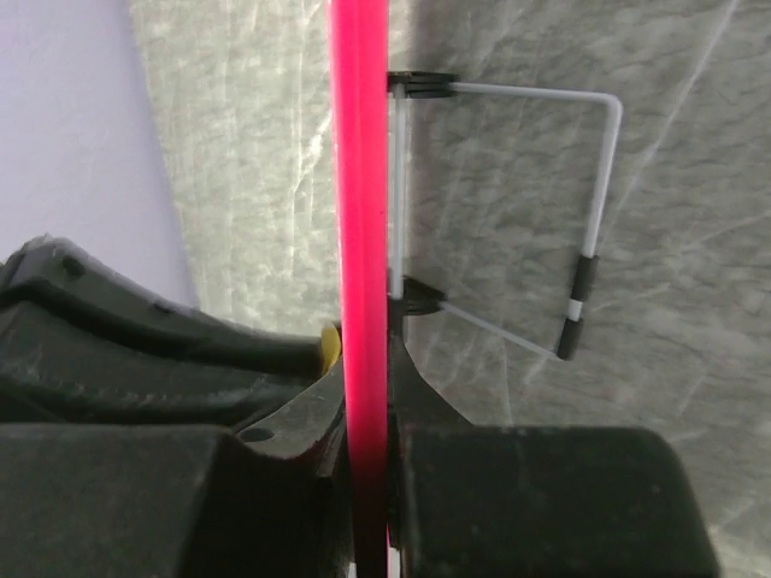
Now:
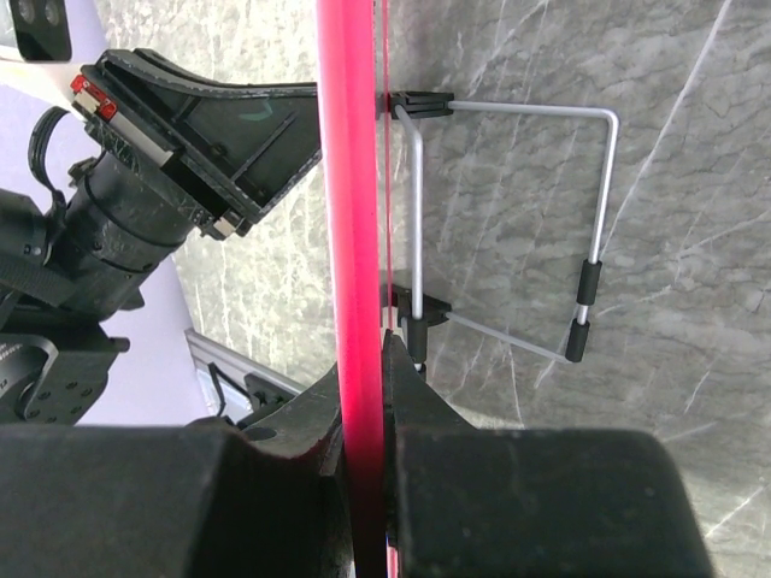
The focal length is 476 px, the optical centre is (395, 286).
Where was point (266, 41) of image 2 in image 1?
[280, 18]
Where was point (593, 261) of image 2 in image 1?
[589, 255]
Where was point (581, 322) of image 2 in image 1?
[574, 318]
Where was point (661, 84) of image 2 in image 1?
[670, 69]
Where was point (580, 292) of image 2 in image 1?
[575, 285]
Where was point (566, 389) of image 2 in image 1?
[557, 387]
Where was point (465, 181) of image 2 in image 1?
[466, 166]
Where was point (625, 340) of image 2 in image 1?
[619, 338]
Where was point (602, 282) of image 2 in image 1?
[599, 276]
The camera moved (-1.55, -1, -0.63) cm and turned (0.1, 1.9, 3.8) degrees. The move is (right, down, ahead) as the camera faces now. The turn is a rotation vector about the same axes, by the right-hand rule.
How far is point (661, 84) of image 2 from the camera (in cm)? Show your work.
In image 1: (670, 69)
Lens distortion: small
Without the rotation = (670, 69) rotated by (-0.1, -1.9, -3.8) degrees = (635, 57)
Parallax in y = 57 - 84 = -27 px
Pixels from centre = 57 - 286 = -229 px
Depth = (focal length × move down - pixels from centre × move ahead) / parallax = (476 × (-1) - (-229) × (-0.63)) / (-27) = (-476 - 144.27) / (-27) = -620.27 / (-27) = 23.0 cm
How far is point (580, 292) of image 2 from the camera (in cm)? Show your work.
In image 1: (575, 285)
Lens distortion: small
Without the rotation = (575, 285) rotated by (-0.1, -1.9, -3.8) degrees = (557, 275)
Parallax in x = 557 - 580 = -23 px
Pixels from centre = 557 - 395 = 162 px
Depth = (focal length × move right - pixels from centre × move ahead) / parallax = (476 × (-1.55) - 162 × (-0.63)) / (-23) = (-737.8 - (-102.06)) / (-23) = -635.74 / (-23) = 27.6 cm
